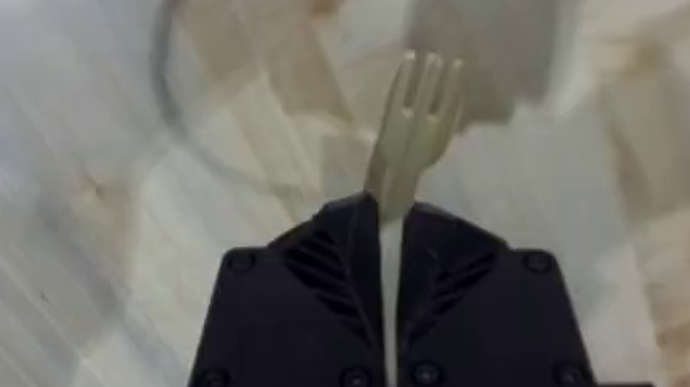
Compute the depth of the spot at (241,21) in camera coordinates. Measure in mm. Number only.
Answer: 218
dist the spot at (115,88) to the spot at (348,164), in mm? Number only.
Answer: 98
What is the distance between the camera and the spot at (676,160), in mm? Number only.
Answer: 223
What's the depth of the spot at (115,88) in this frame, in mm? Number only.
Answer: 239
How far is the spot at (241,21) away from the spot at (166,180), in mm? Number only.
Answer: 81
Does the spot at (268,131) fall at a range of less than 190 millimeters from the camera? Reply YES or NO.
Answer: NO
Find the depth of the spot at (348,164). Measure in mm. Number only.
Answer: 243
